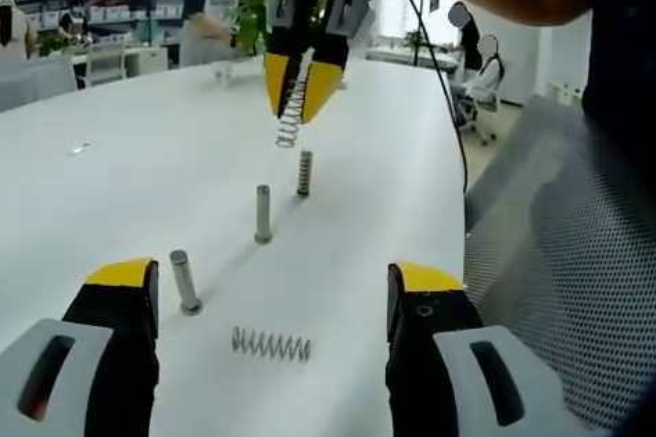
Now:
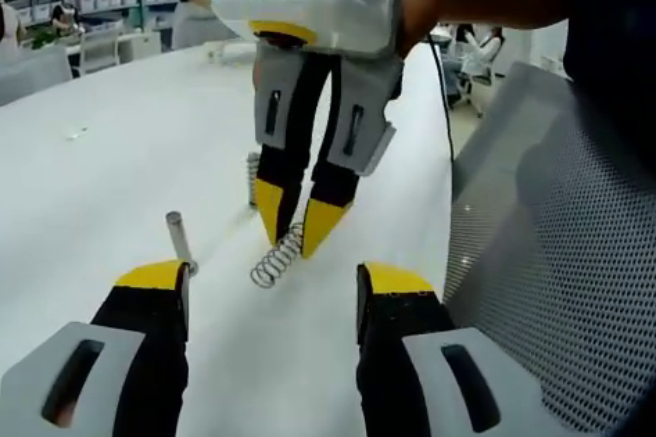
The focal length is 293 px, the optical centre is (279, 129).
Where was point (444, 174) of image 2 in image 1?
[455, 207]
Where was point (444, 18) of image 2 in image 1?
moved
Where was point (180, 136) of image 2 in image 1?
[187, 158]
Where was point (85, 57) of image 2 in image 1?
[91, 68]
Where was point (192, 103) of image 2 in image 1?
[198, 123]
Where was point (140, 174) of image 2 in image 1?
[144, 196]
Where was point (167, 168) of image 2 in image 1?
[172, 192]
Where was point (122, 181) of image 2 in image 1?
[125, 202]
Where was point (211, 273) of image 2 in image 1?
[217, 308]
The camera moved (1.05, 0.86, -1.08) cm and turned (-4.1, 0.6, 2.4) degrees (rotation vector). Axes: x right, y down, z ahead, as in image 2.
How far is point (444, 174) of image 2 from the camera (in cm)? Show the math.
Same point in image 1: (455, 207)
Lens distortion: too large to triangulate
Estimated depth: about 32.7 cm
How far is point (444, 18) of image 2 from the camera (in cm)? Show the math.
Same point in image 1: it moved, so can't triangulate
Estimated depth: about 17.4 cm
